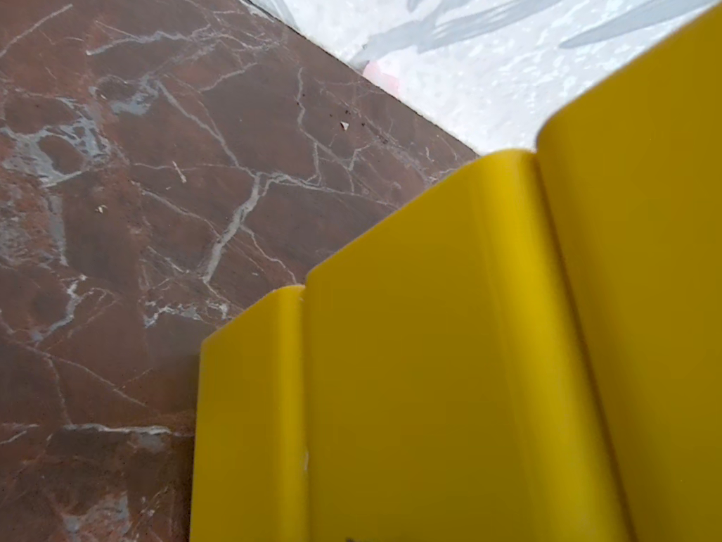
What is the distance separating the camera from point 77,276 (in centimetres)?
17.7

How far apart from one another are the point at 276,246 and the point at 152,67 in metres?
0.115

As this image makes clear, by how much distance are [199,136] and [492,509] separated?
22.6 cm

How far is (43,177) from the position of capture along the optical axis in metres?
0.181

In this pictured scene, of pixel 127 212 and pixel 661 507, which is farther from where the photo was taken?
pixel 127 212

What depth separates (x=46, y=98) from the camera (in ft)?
0.640

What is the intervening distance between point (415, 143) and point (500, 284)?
329 mm

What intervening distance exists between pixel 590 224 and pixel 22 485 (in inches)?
6.98

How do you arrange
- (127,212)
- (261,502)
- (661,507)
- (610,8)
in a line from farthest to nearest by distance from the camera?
(610,8)
(127,212)
(261,502)
(661,507)

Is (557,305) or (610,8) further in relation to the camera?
(610,8)

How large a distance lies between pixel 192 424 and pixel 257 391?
6.4cm

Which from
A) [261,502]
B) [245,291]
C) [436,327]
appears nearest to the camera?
[436,327]

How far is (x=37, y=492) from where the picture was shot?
139 mm

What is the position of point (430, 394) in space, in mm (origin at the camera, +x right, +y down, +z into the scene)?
(14, 25, 109)

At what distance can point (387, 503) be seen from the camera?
0.109 metres

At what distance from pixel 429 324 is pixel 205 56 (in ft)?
0.788

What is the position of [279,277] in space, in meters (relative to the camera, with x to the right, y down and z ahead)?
(-0.046, 0.004, 0.258)

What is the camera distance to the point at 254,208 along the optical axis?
10.37 inches

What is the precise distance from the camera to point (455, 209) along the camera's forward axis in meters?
0.116

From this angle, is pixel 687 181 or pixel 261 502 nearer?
pixel 687 181

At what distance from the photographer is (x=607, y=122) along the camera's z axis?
103 mm

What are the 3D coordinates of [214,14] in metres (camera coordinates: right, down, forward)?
(-0.095, -0.154, 0.301)

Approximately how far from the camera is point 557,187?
10.8 centimetres
